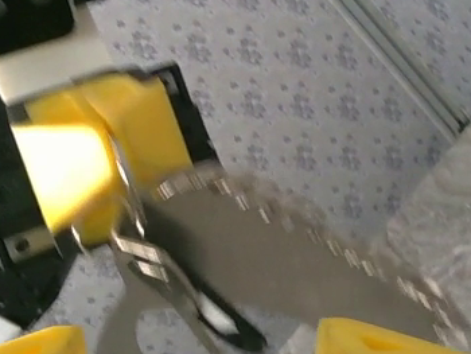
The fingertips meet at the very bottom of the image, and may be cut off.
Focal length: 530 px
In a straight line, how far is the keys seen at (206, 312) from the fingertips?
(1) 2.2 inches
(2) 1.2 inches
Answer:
(1) 2.2 inches
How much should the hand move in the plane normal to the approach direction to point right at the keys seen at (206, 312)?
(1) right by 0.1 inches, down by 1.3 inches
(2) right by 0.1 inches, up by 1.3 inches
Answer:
(1) right by 0.1 inches, down by 1.3 inches
